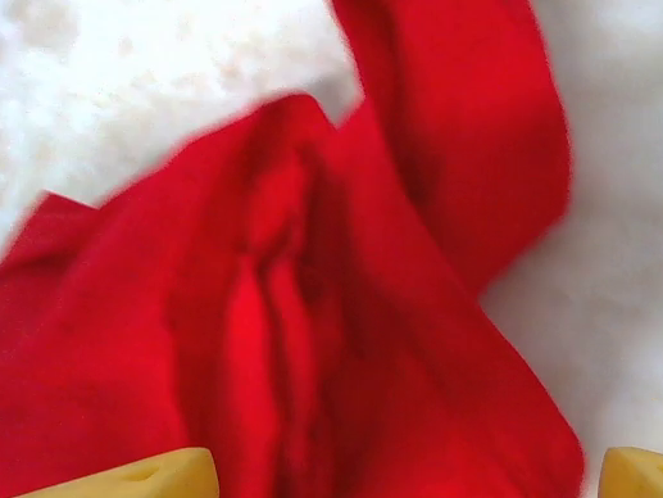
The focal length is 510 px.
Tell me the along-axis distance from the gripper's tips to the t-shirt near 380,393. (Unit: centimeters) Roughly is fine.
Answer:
Depth-wise, along the approach, the t-shirt near 380,393 lies in front of the fingers by 6 centimetres.
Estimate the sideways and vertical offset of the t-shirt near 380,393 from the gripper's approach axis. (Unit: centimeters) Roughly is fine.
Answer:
To line the gripper up with the t-shirt near 380,393 in its own frame, it should move 1 centimetre left and 3 centimetres down.
